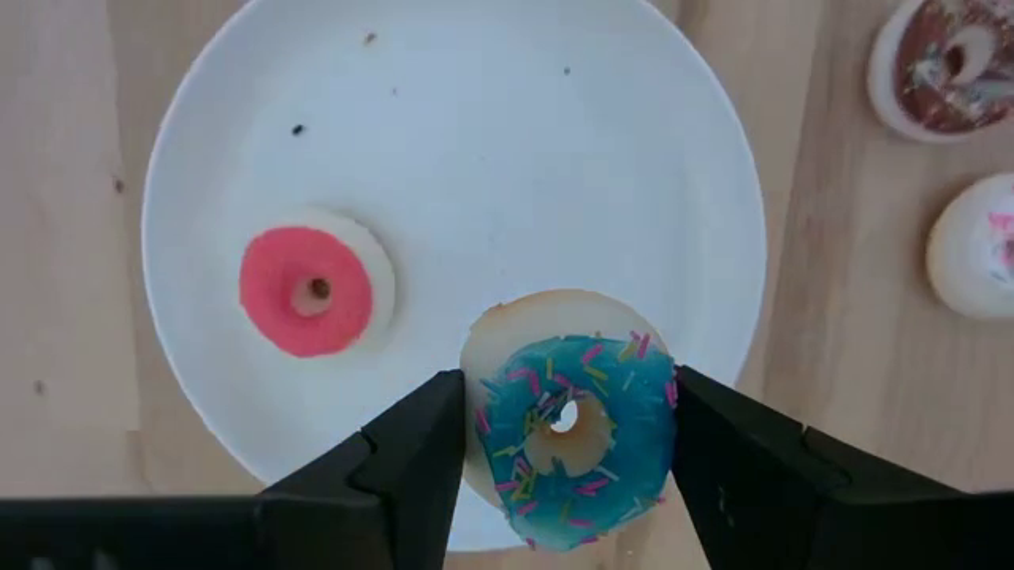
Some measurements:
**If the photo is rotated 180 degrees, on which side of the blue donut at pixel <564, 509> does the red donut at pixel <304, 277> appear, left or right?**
Right.

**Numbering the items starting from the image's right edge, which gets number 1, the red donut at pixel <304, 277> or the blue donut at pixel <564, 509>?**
The blue donut.

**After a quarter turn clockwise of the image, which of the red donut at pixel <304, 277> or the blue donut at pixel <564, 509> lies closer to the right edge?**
The red donut.

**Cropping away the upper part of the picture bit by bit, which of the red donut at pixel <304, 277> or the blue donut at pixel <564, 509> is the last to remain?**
The blue donut.

